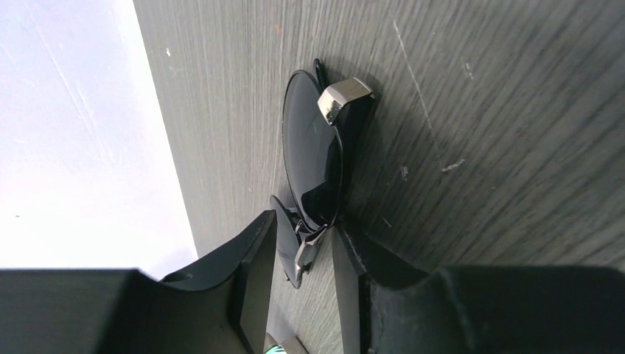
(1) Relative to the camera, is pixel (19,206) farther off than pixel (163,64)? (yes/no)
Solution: Yes.
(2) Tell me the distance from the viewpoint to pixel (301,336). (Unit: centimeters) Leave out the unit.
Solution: 28.5
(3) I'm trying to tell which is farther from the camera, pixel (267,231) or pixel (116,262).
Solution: pixel (116,262)
